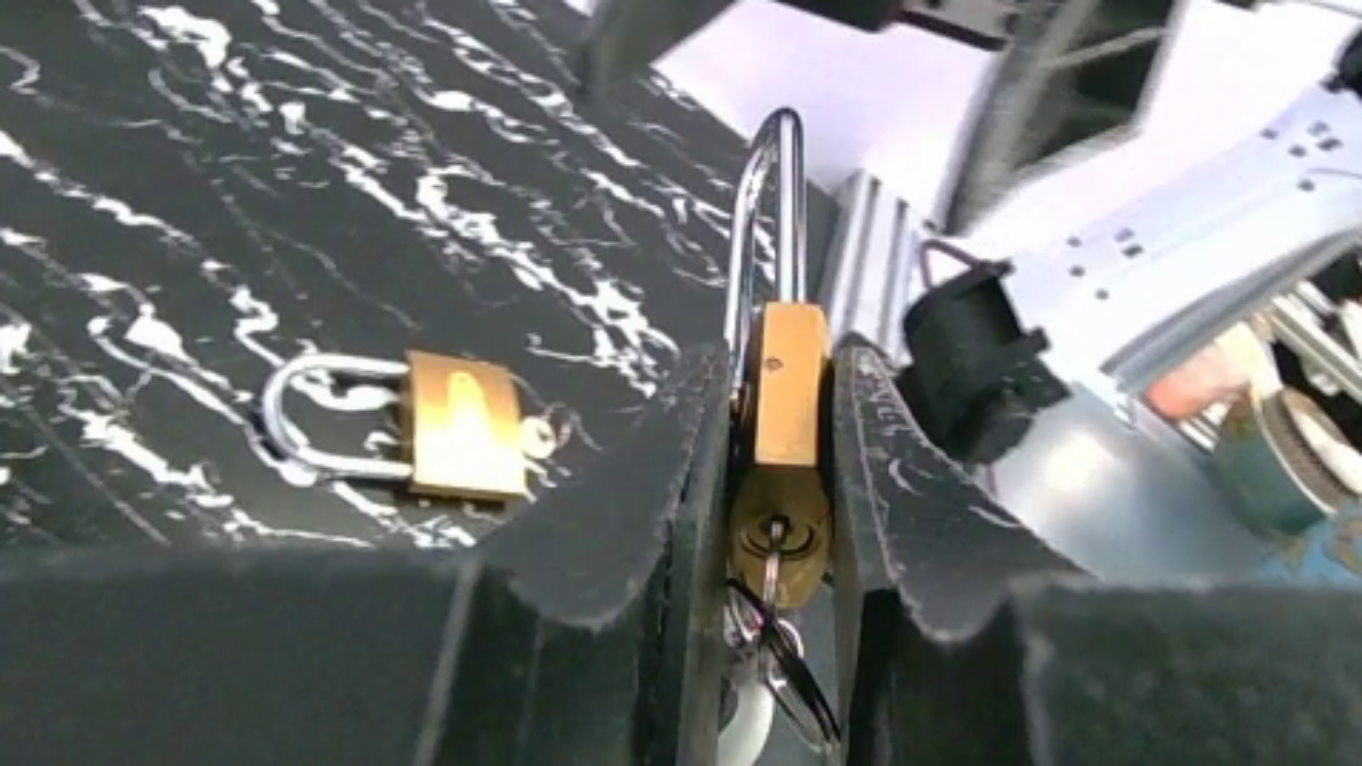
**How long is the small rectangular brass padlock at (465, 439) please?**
Estimated 11.5 cm.

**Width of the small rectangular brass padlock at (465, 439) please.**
Something like 6.0 cm.

